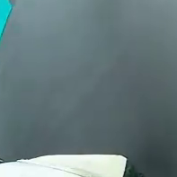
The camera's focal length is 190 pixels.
Please tell me whether the surface at [30, 113] or the surface at [13, 73] is farther from the camera. Answer in a sentence.
Checking the surface at [30, 113] against the surface at [13, 73], the farther from the camera turns out to be the surface at [13, 73].
I want to know how far the surface at [40, 128] is from the camera. Report lengths in m. A rough figure will do. Answer in a sentence.
Seen from the camera, the surface at [40, 128] lies at a depth of 0.37 meters.
The surface at [67, 65] — depth (m)? A rough figure will do. Answer in a sentence.
Measured from the camera, the surface at [67, 65] is 0.42 meters away.
Looking at this photo, what's the depth of the surface at [15, 146] (m)? A rough figure will do. Use a full sentence.
The distance between the camera and the surface at [15, 146] comes out to 0.37 meters.
Between the surface at [40, 128] and the surface at [27, 98], how far is it (m)? A rough figure will do. Answer in a sentence.
Measured point to point, the surface at [27, 98] and the surface at [40, 128] are 0.08 meters apart.
how far away is the surface at [27, 98] from the camera in this shot
Report lengths in m. A rough figure will do. Use a full sentence.
The distance between the camera and the surface at [27, 98] comes out to 0.41 meters.
The surface at [19, 167] is less than 0.04 meters from camera, true? (Y/N)
N
